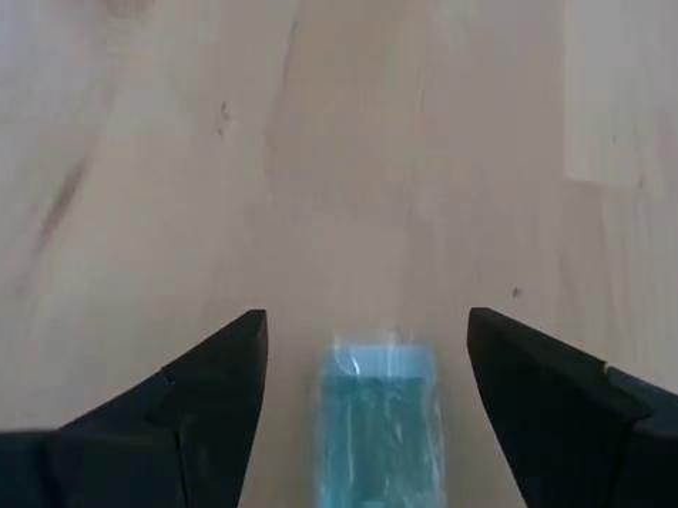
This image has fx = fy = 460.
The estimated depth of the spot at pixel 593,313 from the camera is 137 mm.
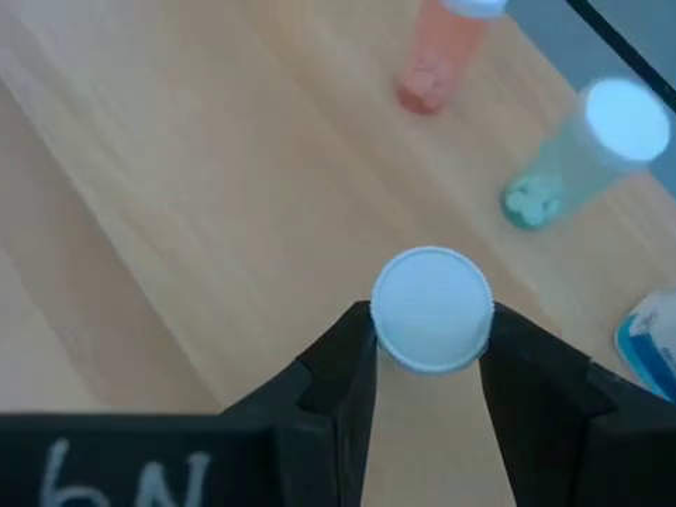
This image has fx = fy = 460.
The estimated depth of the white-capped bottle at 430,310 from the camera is 94 mm.
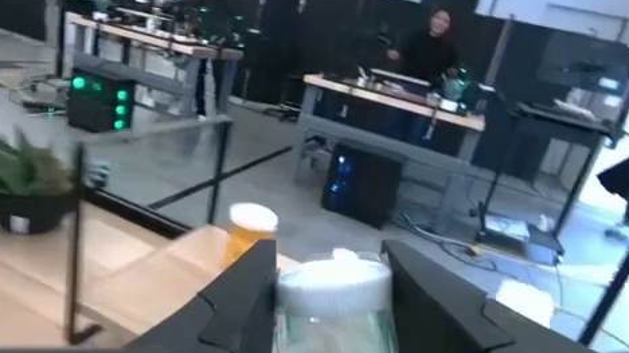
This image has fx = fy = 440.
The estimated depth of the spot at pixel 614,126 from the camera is 2978 mm.
